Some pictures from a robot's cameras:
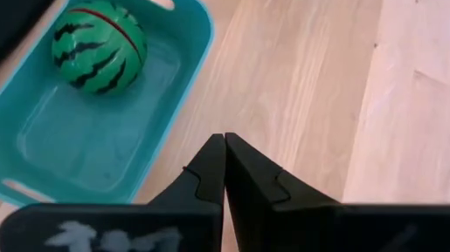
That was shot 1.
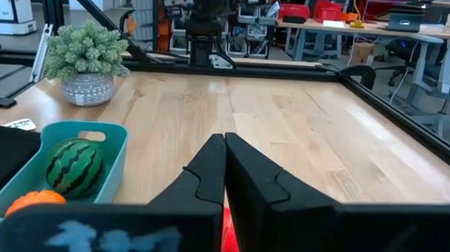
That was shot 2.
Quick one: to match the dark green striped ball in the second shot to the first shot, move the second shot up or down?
up
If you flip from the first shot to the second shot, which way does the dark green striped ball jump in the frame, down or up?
down
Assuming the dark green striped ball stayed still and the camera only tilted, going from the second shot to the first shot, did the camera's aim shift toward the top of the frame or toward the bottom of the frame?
toward the bottom of the frame
